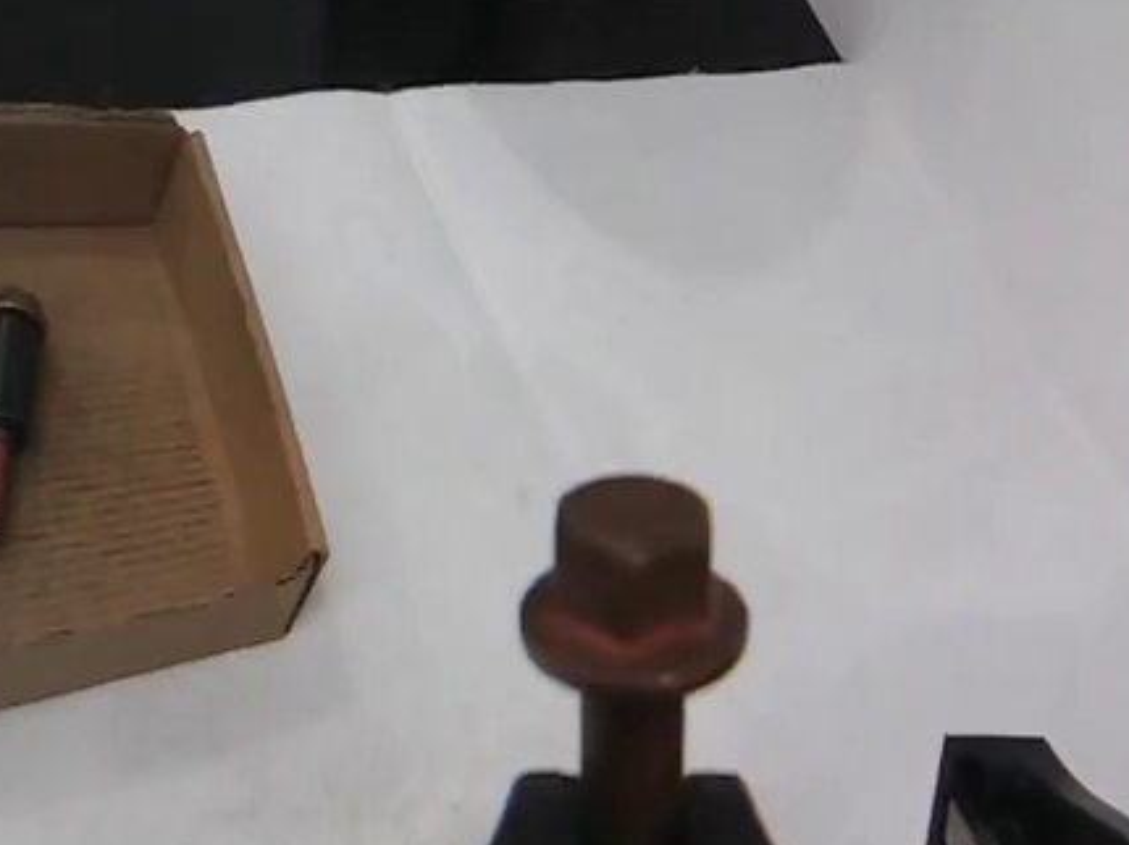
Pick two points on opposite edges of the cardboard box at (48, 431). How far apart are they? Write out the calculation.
Actual size: about 16.3 cm
Endpoints: (48, 111), (48, 694)
Size in pixels = 694 - 111 = 583 px
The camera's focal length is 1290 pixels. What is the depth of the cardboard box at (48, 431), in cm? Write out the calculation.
Distance from the camera = focal length * actual size / size in pixels = 1290 * 16.3 / 583 = 36.1 cm
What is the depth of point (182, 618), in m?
0.327
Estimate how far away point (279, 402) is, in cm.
35.8
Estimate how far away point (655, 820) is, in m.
0.104
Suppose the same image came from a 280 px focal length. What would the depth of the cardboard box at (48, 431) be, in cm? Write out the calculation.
Distance from the camera = focal length * actual size / size in pixels = 280 * 16.3 / 583 = 7.8 cm
